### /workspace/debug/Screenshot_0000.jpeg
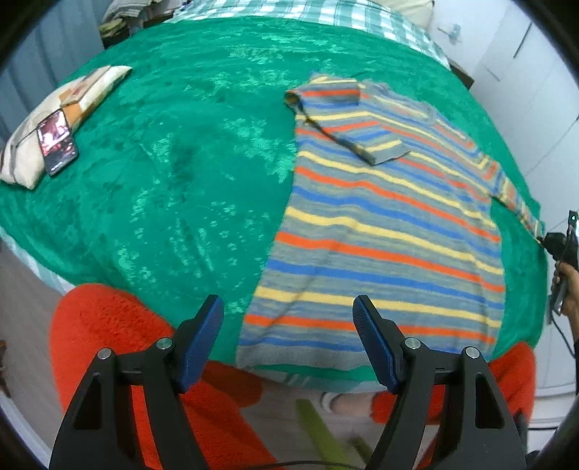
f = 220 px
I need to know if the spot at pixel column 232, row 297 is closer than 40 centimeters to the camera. Yep.
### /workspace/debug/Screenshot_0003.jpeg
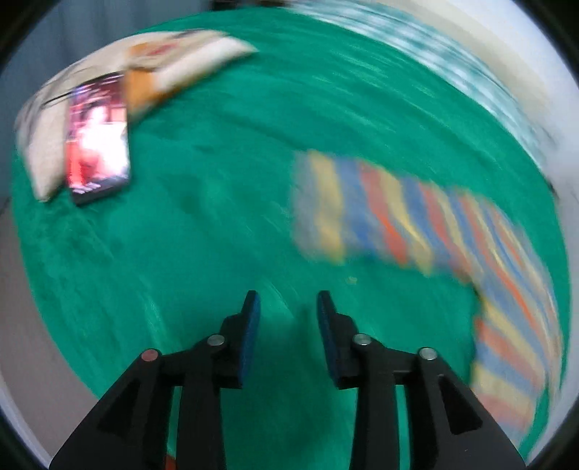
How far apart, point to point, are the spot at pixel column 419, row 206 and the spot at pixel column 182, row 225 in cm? 22 centimeters.
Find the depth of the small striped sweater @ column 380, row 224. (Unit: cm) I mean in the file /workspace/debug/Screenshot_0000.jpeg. 23 centimeters.
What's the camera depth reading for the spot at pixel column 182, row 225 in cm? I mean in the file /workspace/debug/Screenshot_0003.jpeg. 17 centimeters.
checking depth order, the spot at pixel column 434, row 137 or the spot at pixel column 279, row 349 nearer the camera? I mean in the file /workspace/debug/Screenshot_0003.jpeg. The spot at pixel column 279, row 349.
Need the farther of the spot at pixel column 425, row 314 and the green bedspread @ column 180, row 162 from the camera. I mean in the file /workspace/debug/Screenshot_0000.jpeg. The green bedspread @ column 180, row 162.
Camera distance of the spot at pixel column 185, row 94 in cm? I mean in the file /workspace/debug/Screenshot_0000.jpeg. 30 centimeters.
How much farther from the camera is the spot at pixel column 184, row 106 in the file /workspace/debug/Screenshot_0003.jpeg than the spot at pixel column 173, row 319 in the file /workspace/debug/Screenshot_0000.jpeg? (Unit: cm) 4 centimeters.
